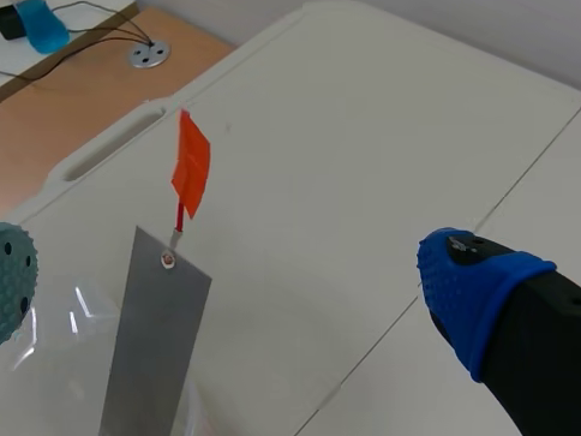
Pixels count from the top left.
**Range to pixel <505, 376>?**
about 8.7 cm

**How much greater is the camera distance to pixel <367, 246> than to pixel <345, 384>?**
about 5.0 cm

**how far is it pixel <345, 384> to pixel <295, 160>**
about 17.3 cm

